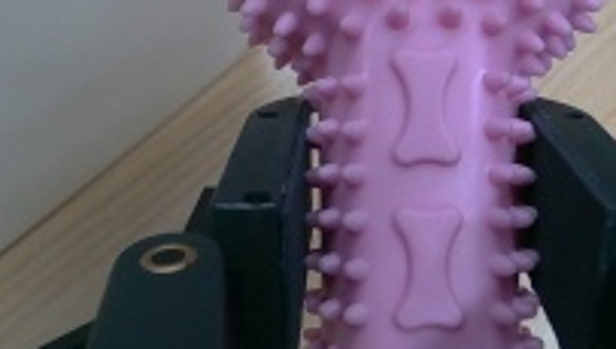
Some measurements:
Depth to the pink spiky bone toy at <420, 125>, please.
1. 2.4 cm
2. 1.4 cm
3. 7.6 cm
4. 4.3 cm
3

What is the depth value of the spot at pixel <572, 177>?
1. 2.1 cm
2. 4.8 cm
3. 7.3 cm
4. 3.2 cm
3

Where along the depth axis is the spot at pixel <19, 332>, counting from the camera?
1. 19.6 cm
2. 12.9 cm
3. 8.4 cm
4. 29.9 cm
1

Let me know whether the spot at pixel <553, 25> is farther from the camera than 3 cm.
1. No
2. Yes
2

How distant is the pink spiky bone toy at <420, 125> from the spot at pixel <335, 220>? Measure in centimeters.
1.5 cm

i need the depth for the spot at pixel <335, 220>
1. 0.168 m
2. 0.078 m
2

